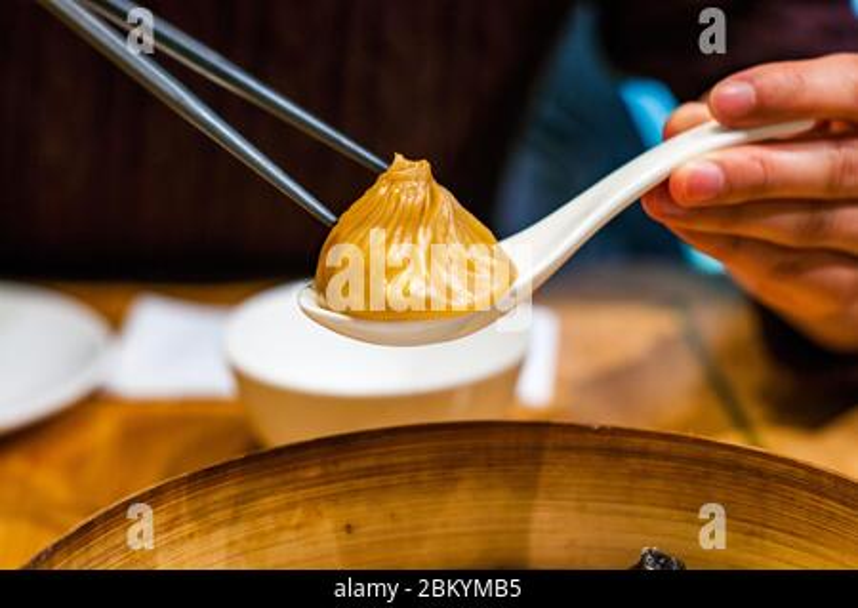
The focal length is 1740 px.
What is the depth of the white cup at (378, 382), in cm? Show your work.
Edge pixels: (230, 367), (531, 331)
Real size ≈ 8.0 cm
Size in pixels = sqrt((531 - 230)^2 + (367 - 331)^2) = 303 px
Depth = focal length * real size / size in pixels = 1740 * 8.0 / 303 = 45.9 cm
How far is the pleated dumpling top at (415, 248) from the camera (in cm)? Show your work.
Edge pixels: (314, 276), (515, 276)
Real size ≈ 4.1 cm
Size in pixels = 515 - 314 = 201 px
Depth = focal length * real size / size in pixels = 1740 * 4.1 / 201 = 35.5 cm
